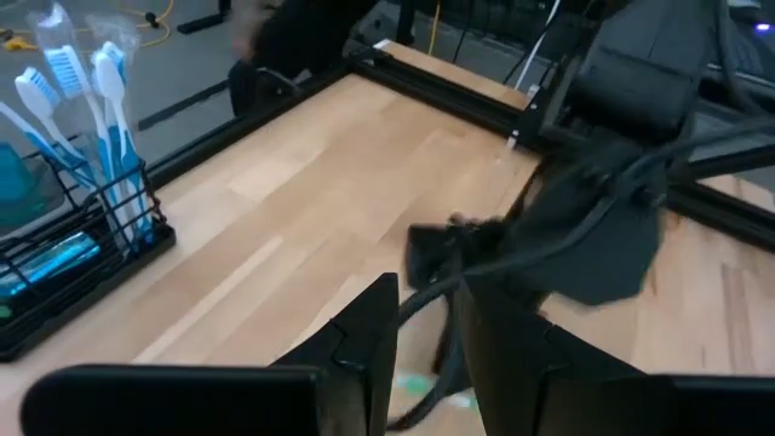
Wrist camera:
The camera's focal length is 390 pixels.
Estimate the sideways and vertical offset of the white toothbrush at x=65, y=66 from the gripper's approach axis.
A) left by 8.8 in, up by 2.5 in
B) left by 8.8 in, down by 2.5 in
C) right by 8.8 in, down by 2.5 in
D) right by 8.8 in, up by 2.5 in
A
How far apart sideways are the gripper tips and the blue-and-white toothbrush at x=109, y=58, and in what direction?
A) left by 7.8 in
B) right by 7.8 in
A
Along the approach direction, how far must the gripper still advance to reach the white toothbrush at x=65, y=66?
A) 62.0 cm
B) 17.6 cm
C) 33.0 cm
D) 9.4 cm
B
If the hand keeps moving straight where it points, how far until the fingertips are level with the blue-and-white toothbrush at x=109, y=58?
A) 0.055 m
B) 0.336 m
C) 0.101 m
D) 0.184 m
D
